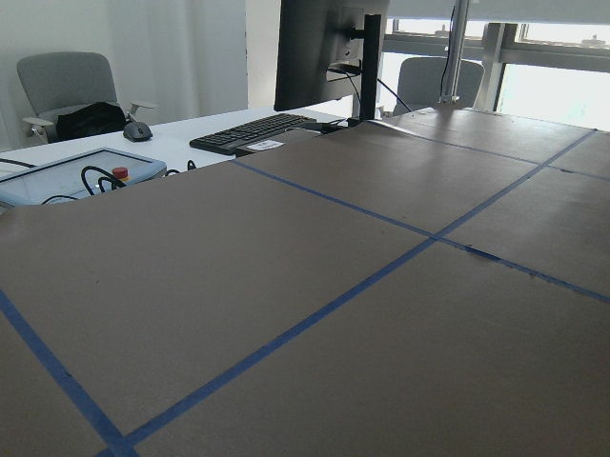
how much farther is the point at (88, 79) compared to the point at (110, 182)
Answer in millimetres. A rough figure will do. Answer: approximately 1313 millimetres
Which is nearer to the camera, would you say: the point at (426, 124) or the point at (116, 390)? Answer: the point at (116, 390)
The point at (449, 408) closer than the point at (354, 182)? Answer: yep
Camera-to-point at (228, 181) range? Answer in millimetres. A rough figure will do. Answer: approximately 681 millimetres
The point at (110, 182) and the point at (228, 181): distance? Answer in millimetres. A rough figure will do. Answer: approximately 212 millimetres
